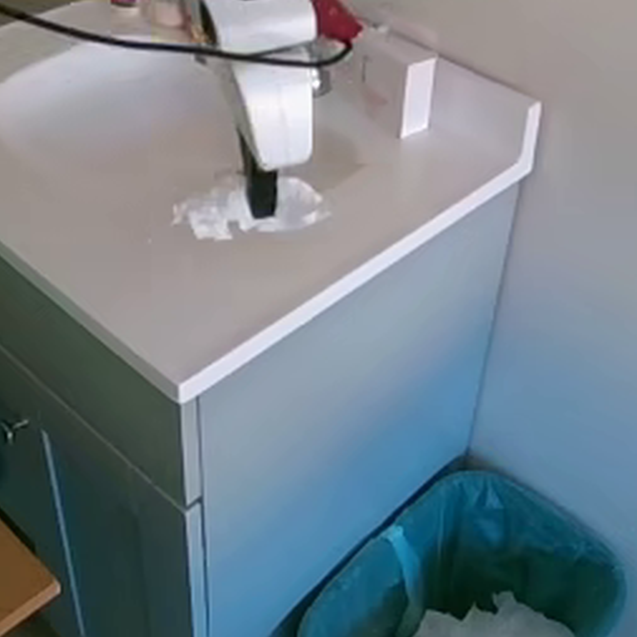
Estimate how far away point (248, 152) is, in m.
0.73
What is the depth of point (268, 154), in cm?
64.0
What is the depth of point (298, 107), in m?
0.63
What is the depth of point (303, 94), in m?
0.63
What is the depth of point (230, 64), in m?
0.62
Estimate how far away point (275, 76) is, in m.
0.62
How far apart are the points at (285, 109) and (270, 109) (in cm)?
1.0
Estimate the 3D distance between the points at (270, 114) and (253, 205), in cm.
15.0
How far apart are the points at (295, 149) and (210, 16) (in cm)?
10.1
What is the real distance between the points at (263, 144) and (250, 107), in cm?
2.7
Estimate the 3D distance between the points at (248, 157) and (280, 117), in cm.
10.8
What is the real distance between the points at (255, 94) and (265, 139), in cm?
3.1
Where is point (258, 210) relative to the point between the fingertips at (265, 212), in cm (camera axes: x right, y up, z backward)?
-0.5, 0.2, 1.3
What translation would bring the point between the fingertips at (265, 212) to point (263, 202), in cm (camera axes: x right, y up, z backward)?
-0.1, 0.8, 1.7
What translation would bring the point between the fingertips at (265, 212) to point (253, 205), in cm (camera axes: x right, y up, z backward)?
-0.9, 0.6, 1.8
